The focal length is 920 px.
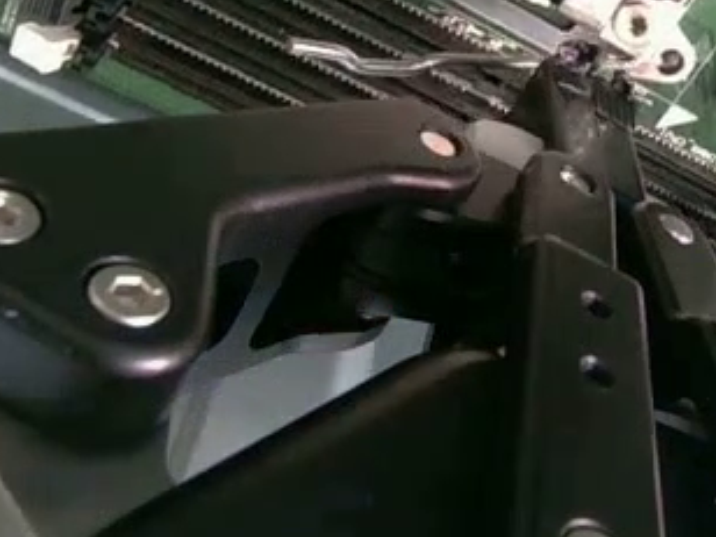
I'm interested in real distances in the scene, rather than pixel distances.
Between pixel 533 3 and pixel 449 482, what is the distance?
0.385ft

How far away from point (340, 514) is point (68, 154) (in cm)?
4.1

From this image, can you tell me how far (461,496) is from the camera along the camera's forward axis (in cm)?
7.5

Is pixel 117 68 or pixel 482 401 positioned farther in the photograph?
pixel 117 68

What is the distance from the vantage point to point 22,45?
0.559ft

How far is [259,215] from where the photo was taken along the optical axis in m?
0.09

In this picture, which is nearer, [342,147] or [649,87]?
[342,147]

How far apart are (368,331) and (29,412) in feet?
0.15

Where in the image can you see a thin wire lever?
(328, 52)

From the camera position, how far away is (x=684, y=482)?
0.09m

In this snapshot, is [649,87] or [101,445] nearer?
[101,445]

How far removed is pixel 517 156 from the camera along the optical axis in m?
0.13

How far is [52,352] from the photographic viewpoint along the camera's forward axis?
71 millimetres

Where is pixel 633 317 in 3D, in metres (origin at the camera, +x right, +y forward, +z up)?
(0.028, 0.092, -0.005)

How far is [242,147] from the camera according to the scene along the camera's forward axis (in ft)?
0.32

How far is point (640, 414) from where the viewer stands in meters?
0.08

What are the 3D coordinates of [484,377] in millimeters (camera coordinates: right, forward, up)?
(12, 87, -10)

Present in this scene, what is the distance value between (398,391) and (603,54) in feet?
0.37
